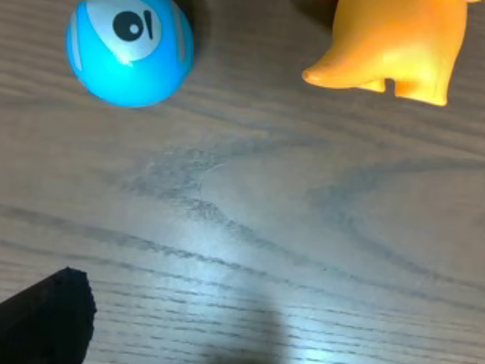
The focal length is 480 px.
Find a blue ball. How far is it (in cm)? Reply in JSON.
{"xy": [129, 42], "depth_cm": 20.7}
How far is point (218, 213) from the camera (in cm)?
27.4
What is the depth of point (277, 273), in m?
0.279
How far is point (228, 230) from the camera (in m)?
0.275
